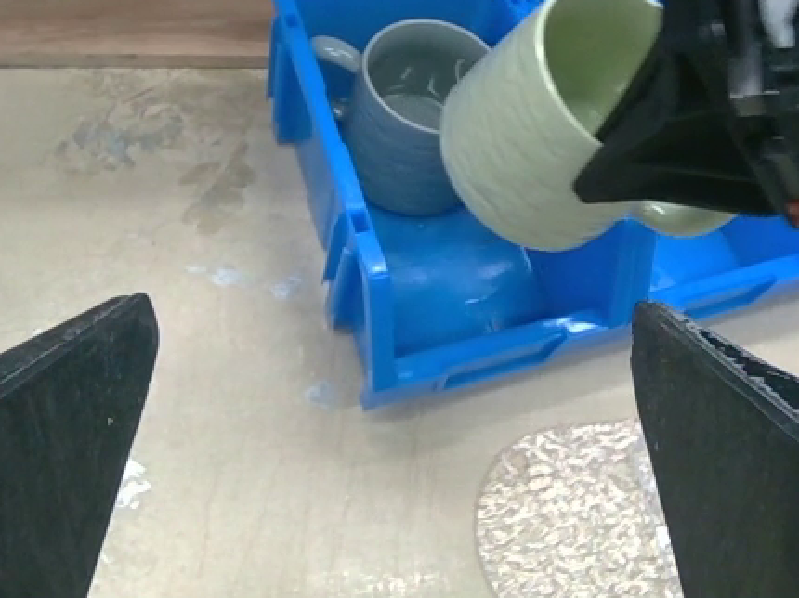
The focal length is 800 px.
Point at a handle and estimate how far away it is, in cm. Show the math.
Location: (673, 225)
Edges: (636, 219), (731, 219)
Apparent span = 731 - 636 = 95 px
Actual span: about 3.9 cm
Distance from the camera = focal length * actual span / apparent span = 800 * 3.9 / 95 = 32.8 cm
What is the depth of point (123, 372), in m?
0.132
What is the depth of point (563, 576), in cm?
42.4
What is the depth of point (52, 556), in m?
0.107
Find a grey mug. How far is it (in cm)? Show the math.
Location: (417, 58)
Edges: (395, 24), (429, 214)
Apparent span = sqrt((429 - 395)^2 + (214 - 24)^2) = 193 px
Actual span: about 12.1 cm
Distance from the camera = focal length * actual span / apparent span = 800 * 12.1 / 193 = 50.2 cm
